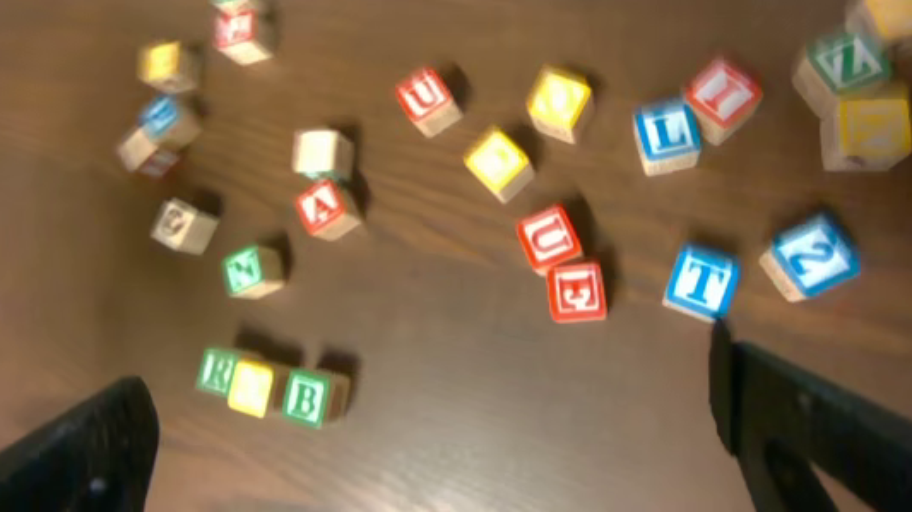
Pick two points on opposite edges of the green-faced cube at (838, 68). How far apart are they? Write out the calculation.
Actual size: about 3.5 cm
Opposite edges: (822, 39), (852, 93)
Size in pixels = sqrt((852 - 822)^2 + (93 - 39)^2) = 62 px
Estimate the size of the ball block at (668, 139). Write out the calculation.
Actual size: about 4.0 cm
Opposite edges: (659, 103), (676, 169)
Size in pixels = sqrt((676 - 659)^2 + (169 - 103)^2) = 68 px
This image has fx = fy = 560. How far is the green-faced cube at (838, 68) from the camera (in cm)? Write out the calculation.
Depth = focal length * actual size / size in pixels = 560 * 3.5 / 62 = 31.6 cm
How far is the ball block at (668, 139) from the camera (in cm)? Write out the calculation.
Depth = focal length * actual size / size in pixels = 560 * 4.0 / 68 = 32.9 cm
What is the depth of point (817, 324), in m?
0.30
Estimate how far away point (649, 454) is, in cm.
31.2
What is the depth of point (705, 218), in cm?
33.0
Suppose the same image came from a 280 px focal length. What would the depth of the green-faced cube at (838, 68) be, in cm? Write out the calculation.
Depth = focal length * actual size / size in pixels = 280 * 3.5 / 62 = 15.8 cm
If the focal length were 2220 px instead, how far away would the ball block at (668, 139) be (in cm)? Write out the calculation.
Depth = focal length * actual size / size in pixels = 2220 * 4.0 / 68 = 130.6 cm
